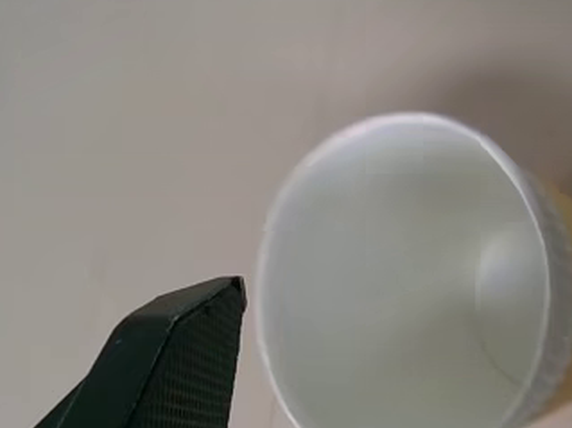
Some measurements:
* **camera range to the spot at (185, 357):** 8.2 cm
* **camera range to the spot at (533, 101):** 21.7 cm
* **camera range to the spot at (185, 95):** 34.9 cm
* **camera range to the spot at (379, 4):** 26.6 cm
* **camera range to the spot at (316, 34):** 28.8 cm
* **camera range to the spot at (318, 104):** 28.4 cm
